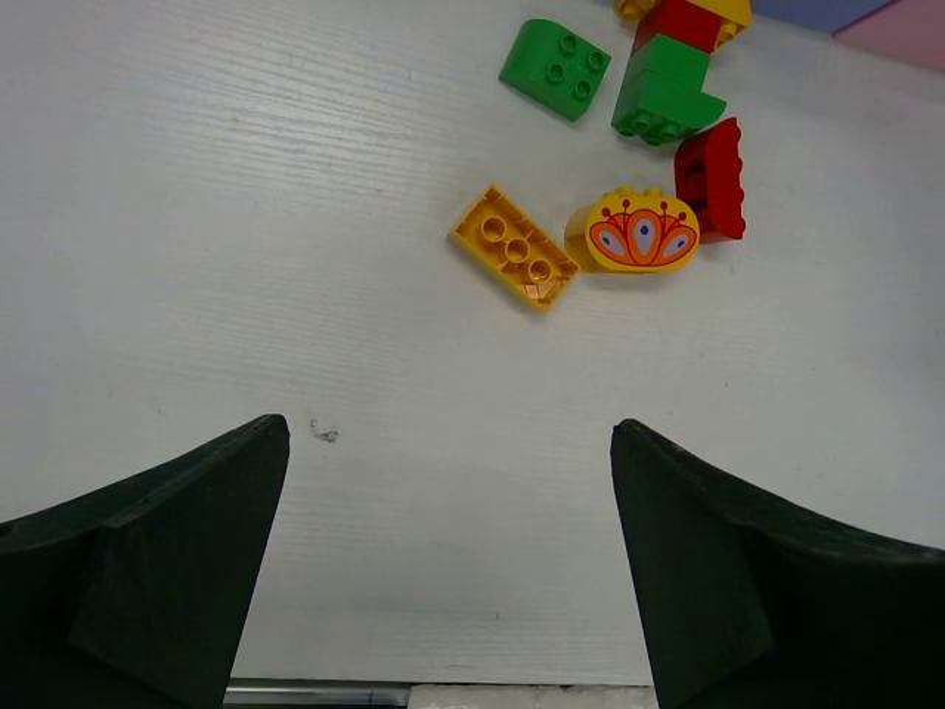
[request] To separate the green rounded brick @ [552, 68] from the gripper, is it good advice to move the green rounded brick @ [552, 68] toward the camera image's left?
[reply] no
[request] If the image is cropped to the columns between its right edge and the orange flat brick @ [513, 262]'s center, is the red brick @ [712, 180]'s center inside the crop?
[reply] yes
[request] To tap the green block @ [668, 93] on the edge farthest from the gripper, which edge should the gripper aim for, right or left as seen by the camera?
[reply] right
[request] The yellow rounded brick @ [640, 237] would fall on which page of a book spread, right or left, if the image is printed as-is?
[reply] right
[request] In a 180-degree rotated copy of this photo, is the gripper to the left of the yellow rounded brick @ [640, 237]?
[reply] no
[request] Which direction, right or left, is a sideways-moving arm going if it passes over the red brick @ [712, 180] before the orange flat brick @ [513, 262]?
[reply] left
